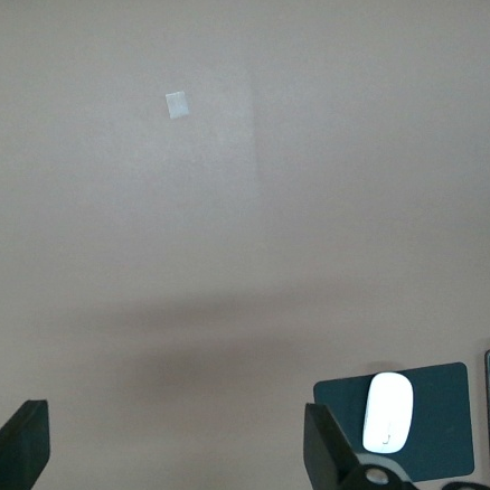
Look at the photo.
Question: If you read the photo like a line of Hebrew text, does the white mouse come after or before the middle?
Answer: before

Question: With sorted(objs, key=lambda o: -o.x), would the white mouse appear before or after a detection at the image's centre column?
Answer: before

